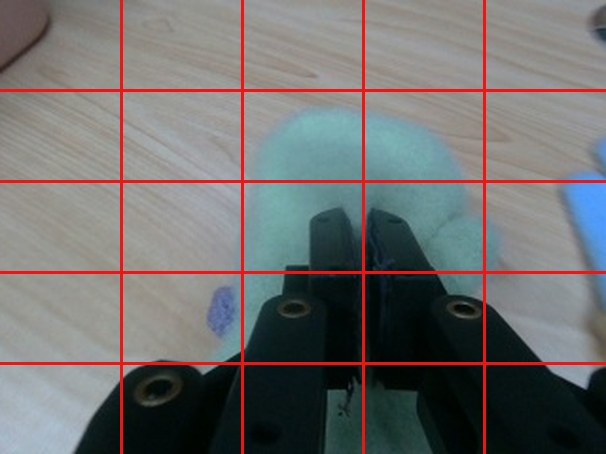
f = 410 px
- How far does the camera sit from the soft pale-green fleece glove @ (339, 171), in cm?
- 10.3 cm
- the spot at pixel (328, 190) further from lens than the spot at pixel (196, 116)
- no
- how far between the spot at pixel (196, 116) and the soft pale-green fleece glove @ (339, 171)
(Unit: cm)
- 12.4 cm
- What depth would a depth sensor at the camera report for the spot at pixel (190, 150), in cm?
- 19.3 cm
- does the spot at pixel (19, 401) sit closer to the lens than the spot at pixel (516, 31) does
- yes
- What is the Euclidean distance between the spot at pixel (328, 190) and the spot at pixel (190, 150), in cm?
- 11.1 cm
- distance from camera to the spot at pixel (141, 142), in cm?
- 19.8 cm
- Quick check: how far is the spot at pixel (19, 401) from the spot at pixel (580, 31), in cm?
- 30.6 cm
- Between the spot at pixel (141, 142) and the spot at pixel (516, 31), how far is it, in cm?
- 20.5 cm
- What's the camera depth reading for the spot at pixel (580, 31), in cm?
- 21.5 cm
